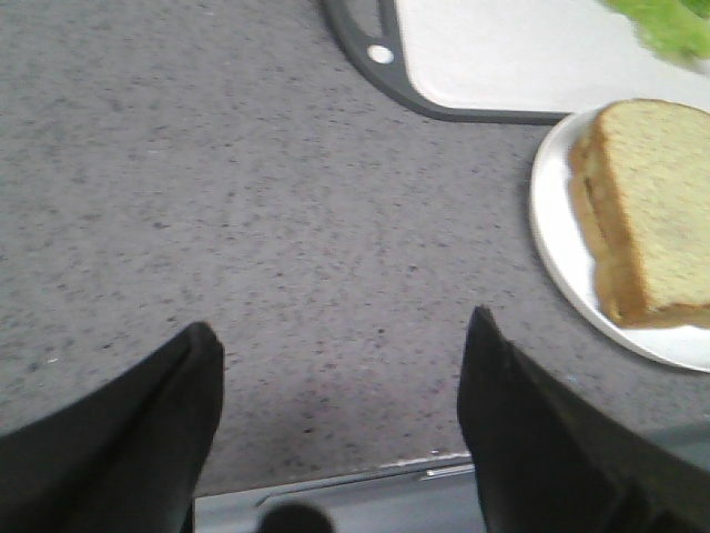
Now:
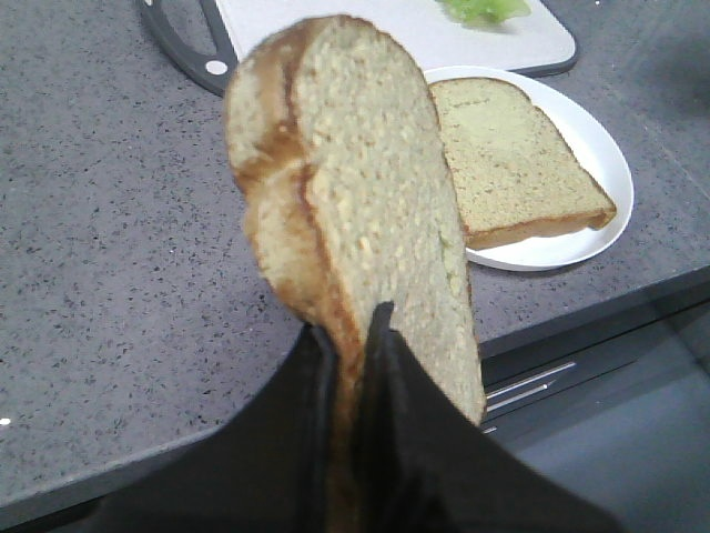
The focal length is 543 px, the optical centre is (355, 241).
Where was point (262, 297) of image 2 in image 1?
[381, 331]
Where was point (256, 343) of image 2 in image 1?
[368, 385]
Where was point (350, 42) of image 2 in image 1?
moved
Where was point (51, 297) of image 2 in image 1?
[170, 283]
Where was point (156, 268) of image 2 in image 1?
[280, 273]
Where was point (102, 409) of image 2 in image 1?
hidden
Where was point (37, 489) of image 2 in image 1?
hidden
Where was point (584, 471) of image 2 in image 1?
hidden
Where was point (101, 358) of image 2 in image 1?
hidden
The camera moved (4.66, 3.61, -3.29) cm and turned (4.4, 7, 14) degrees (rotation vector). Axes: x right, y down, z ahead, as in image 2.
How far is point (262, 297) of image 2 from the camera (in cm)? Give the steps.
In image 1: (381, 331)
Lens distortion: small
Without the rotation = (381, 331) rotated by (-4.4, -7, -14) degrees = (342, 373)
Disparity in x = 342 − 262 = 80 px
Pixels from centre = 342 − 355 = -13 px
Depth = (focal length × move right − pixels from centre × move ahead) / disparity = (543 × 4.66 − (-13) × (-3.29)) / 80 = (2530.38 − 42.77) / 80 = 2487.61 / 80 = 31.1 cm
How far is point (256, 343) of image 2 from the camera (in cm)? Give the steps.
In image 1: (368, 385)
Lens distortion: small
Without the rotation = (368, 385) rotated by (-4.4, -7, -14) degrees = (342, 431)
Disparity in y = 431 − 343 = 88 px
Pixels from centre = 431 − 241 = 190 px
Depth = (focal length × move down − pixels from centre × move ahead) / disparity = (543 × 3.61 − 190 × (-3.29)) / 88 = (1960.23 − (-625.1)) / 88 = 2585.33 / 88 = 29.4 cm
